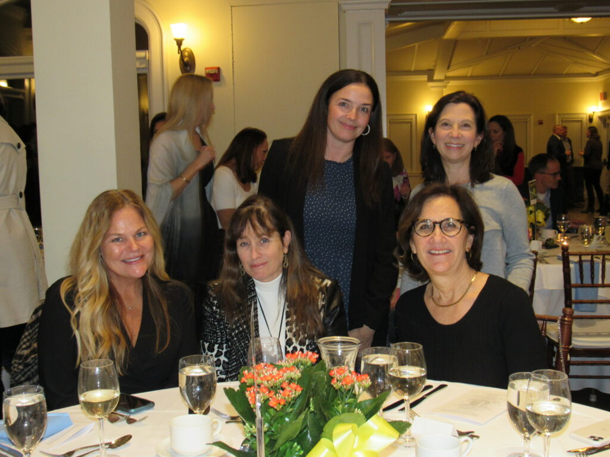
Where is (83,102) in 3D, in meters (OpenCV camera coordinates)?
(-0.97, -0.55, 2.64)

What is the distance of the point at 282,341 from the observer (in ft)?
7.07

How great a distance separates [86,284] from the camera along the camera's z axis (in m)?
2.02

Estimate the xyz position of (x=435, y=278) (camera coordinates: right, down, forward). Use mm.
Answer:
(447, 172, 2066)

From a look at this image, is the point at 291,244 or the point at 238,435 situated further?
the point at 291,244

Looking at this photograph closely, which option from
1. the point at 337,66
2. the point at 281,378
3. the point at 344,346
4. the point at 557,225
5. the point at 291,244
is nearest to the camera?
the point at 281,378

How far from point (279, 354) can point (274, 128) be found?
5031 millimetres

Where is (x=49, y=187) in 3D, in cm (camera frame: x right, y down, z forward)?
(-112, -18, 266)

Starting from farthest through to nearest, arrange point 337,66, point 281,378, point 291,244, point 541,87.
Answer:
point 541,87, point 337,66, point 291,244, point 281,378

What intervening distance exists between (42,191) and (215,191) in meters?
1.51

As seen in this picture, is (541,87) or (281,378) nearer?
(281,378)

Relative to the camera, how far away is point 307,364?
1.15 metres

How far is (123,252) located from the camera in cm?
205

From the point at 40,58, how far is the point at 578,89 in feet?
51.7

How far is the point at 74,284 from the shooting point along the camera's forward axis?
6.66 ft

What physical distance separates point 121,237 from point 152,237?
121 millimetres

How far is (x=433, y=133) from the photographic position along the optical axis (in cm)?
254

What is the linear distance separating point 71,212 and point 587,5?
6.07 m

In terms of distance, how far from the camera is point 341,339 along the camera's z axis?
4.58 feet

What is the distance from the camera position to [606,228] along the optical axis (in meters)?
5.11

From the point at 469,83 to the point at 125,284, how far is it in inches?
573

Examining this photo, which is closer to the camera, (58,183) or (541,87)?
(58,183)

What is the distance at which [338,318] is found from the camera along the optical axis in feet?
7.39
